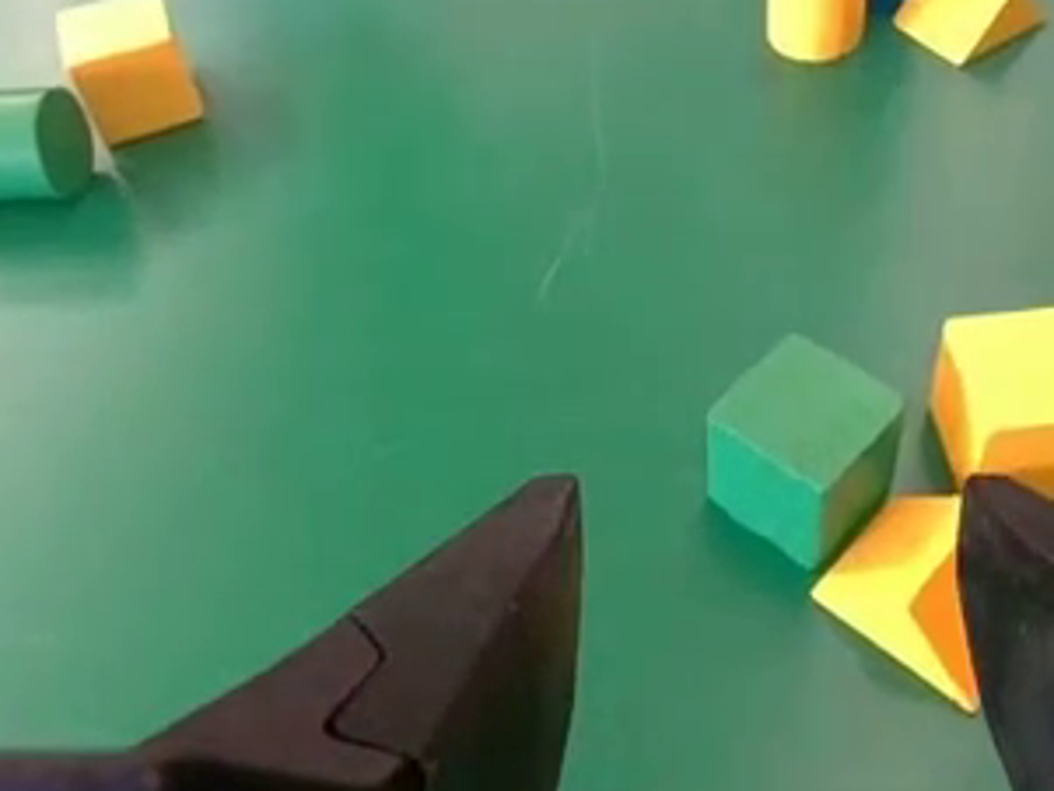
If you scatter-plot the objects' pixel coordinates on matplotlib's default y-up axes without inverting them, which of the green cube at pixel x=803, y=439 or the yellow wedge is plotted lower?
the green cube

If the screen darkens row by row starting at the top, which of the green cube at pixel x=803, y=439 or the yellow wedge goes dark first?
the green cube

Compared with the yellow cube at pixel x=1031, y=397, which side edge of the frame is the green cube at pixel x=803, y=439 farther from, right or left?
right

To shove the green cube at pixel x=803, y=439 toward the middle of the image, which side of it do you press on, left or right?
right

